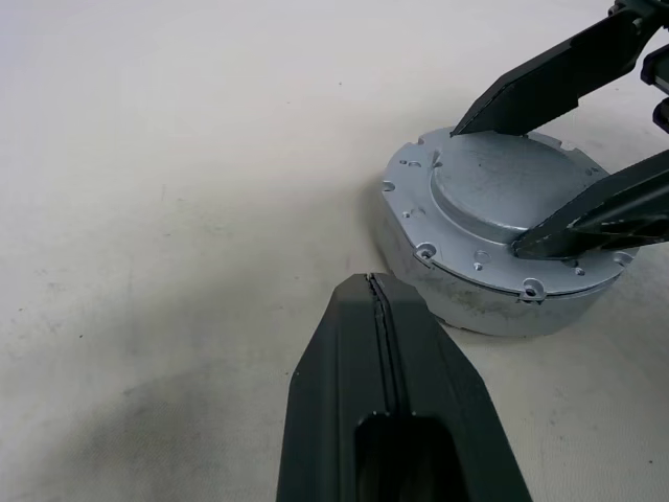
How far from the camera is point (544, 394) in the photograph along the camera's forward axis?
0.13m

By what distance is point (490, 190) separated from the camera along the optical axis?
0.15 metres

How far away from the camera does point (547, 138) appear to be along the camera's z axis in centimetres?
17.9

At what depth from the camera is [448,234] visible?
14.0 centimetres

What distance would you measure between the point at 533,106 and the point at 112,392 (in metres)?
0.19

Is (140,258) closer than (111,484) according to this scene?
No

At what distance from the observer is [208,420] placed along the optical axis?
0.12 metres

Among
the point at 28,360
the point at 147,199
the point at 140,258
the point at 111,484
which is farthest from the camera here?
the point at 147,199

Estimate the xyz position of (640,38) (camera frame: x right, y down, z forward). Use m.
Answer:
(0.113, -0.079, 0.150)

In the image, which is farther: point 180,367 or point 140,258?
point 140,258

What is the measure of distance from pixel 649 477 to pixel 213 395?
0.13m

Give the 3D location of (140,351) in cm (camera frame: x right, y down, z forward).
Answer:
(-6.5, 3.3, 13.8)

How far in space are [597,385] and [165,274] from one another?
15.8cm

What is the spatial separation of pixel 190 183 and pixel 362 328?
0.15m

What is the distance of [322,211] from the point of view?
18.5 centimetres

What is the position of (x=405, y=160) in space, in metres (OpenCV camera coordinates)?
(0.029, -0.037, 0.167)

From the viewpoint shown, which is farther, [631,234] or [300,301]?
[300,301]

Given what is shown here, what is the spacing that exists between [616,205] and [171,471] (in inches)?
5.67

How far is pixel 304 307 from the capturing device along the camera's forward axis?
152 mm

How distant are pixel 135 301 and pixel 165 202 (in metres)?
0.05

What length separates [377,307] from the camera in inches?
2.92

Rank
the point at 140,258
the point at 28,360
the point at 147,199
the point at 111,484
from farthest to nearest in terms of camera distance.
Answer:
the point at 147,199
the point at 140,258
the point at 28,360
the point at 111,484

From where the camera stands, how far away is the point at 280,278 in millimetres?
160
